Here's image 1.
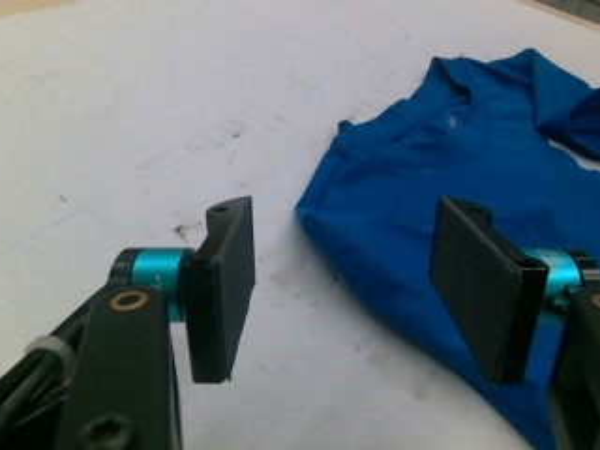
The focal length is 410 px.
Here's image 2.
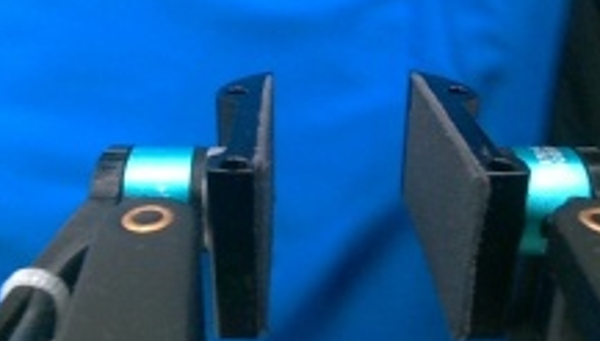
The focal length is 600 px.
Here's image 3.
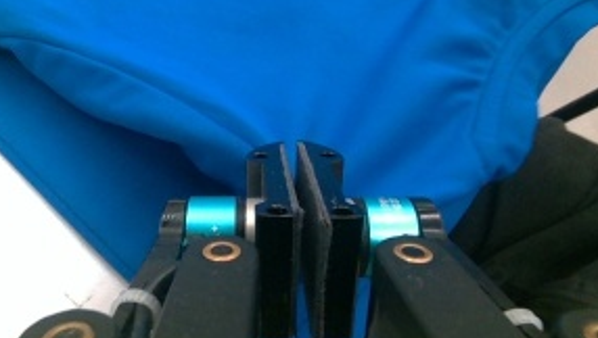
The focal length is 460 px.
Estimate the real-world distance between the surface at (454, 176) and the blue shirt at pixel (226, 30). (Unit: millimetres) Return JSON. {"result_mm": 101}
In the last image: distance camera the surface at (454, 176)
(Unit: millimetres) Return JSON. {"result_mm": 160}
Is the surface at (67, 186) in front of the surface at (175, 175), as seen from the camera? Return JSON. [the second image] {"result": false}
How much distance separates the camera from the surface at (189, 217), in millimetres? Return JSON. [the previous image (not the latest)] {"result_mm": 74}
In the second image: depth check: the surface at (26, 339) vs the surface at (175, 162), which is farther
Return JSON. {"result": "surface at (175, 162)"}
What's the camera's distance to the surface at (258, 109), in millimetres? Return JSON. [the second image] {"result_mm": 95}
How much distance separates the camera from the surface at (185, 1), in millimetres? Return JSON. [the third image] {"result_mm": 179}
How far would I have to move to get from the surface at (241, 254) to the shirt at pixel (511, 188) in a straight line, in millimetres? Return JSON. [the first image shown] {"result_mm": 190}
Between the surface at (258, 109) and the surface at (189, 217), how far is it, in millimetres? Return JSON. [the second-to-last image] {"result_mm": 27}
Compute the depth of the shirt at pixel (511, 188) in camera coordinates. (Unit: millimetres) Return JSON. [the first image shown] {"result_mm": 229}
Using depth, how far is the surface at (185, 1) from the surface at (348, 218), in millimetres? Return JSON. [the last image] {"result_mm": 135}
